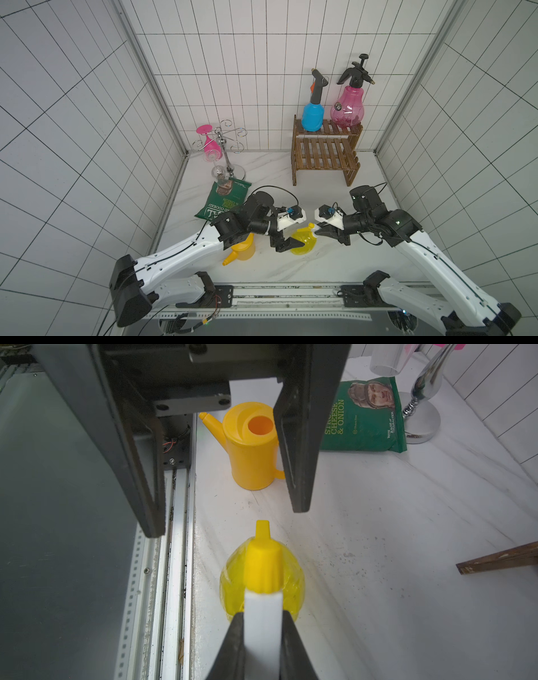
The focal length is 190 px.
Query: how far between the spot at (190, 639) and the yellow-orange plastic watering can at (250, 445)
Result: Somewhere around 28.9 cm.
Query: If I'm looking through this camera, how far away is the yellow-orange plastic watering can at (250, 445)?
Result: Close to 29.4 cm.
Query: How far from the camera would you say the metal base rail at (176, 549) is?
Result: The metal base rail at (176, 549) sits about 34.3 cm away.
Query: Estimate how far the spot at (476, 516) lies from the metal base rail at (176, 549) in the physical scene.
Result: I get 57.0 cm.
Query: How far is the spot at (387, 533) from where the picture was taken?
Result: Roughly 36.3 cm.
